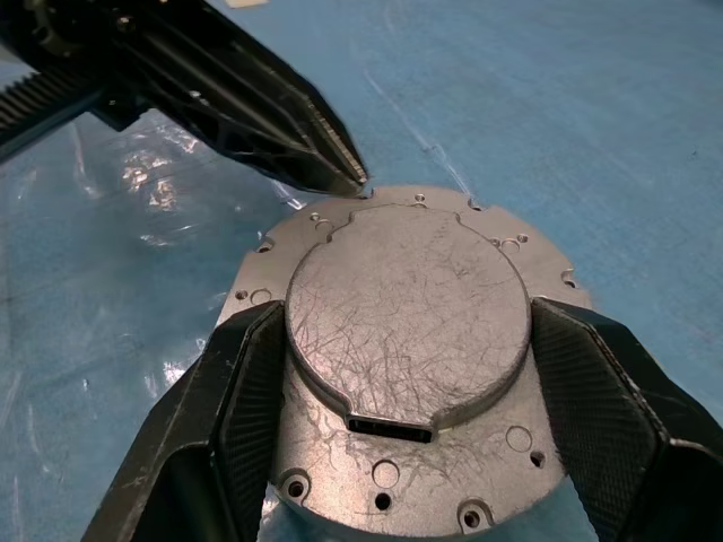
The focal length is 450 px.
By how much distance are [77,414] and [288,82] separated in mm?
113

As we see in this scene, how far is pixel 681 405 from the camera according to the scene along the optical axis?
0.205 feet

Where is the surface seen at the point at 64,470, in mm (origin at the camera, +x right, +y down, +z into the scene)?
(-80, 54, 123)

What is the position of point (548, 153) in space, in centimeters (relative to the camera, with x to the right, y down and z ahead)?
(8.7, -5.5, 20.2)

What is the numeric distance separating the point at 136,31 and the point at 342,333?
93 millimetres

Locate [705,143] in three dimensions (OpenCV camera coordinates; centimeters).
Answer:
(15.9, -5.9, 20.3)

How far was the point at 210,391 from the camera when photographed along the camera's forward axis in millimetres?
67

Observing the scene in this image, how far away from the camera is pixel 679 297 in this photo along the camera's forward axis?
0.155 meters

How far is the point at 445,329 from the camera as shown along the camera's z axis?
0.308 ft

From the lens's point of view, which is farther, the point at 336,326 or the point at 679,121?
the point at 679,121

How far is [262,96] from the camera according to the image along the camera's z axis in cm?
11.3

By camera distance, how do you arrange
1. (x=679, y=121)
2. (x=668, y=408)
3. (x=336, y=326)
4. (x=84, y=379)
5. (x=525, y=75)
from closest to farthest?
(x=668, y=408) < (x=336, y=326) < (x=84, y=379) < (x=679, y=121) < (x=525, y=75)

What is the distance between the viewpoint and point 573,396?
0.081 metres

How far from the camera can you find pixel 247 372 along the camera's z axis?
73 millimetres

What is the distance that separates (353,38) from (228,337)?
0.240 m

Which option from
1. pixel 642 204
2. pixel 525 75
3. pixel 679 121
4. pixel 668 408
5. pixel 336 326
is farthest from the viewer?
pixel 525 75

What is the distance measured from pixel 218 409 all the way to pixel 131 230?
0.446 feet

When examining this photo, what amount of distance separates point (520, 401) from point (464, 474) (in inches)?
0.78

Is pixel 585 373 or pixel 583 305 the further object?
pixel 583 305

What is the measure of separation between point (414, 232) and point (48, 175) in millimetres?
174

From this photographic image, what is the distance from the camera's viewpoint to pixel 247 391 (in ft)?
0.238

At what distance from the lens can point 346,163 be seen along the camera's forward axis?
0.122 metres
